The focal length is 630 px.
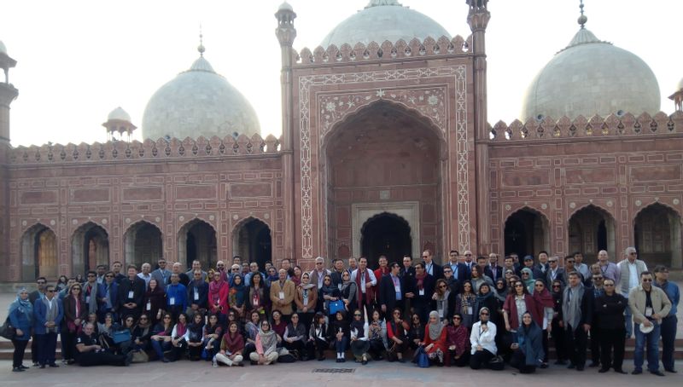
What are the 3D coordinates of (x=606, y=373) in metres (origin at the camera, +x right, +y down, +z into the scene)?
(2.80, 1.91, 6.64)

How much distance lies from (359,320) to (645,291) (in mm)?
3193

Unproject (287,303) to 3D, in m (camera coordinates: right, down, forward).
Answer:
(-0.69, 1.40, 7.96)

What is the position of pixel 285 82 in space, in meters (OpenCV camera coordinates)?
(-1.27, -2.53, 14.29)

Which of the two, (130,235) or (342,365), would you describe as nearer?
(342,365)

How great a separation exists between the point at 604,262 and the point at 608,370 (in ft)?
4.39

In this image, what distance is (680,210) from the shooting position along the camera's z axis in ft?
44.8

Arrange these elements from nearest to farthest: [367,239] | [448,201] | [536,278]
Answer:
[536,278] < [448,201] < [367,239]

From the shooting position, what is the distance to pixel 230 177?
1496 cm

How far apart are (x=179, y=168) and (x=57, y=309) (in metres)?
7.83

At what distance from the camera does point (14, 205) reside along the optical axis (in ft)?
51.3

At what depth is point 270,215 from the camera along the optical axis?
1474 cm

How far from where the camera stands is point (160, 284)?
847 centimetres

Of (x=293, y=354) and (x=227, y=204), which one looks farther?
(x=227, y=204)

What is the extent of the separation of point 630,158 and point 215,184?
31.0 feet

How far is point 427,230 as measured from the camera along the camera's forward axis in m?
15.2

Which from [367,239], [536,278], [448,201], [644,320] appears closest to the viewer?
[644,320]

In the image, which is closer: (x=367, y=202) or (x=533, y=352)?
(x=533, y=352)

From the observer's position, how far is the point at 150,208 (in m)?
15.2

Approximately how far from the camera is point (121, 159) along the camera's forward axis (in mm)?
15305

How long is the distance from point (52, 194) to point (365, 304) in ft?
34.8

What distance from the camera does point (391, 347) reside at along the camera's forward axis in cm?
759

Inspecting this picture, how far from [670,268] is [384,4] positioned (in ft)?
34.3
